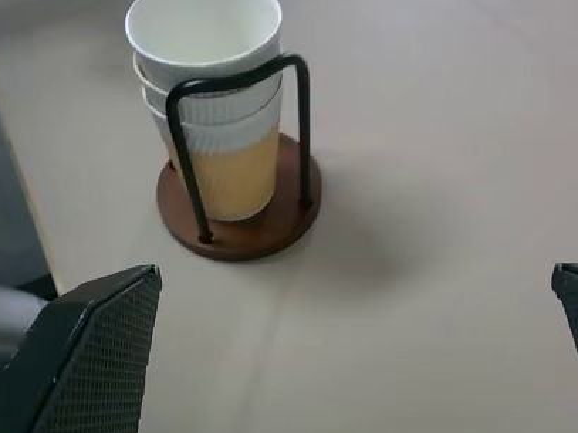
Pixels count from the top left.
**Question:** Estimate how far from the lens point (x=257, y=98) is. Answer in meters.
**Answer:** 0.254

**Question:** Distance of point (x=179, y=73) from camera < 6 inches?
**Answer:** No

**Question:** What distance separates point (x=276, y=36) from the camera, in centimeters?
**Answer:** 23.9

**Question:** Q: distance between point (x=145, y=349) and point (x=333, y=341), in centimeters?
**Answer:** 21.1

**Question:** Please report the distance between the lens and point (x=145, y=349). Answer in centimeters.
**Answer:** 9.4

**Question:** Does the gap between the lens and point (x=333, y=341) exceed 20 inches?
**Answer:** No

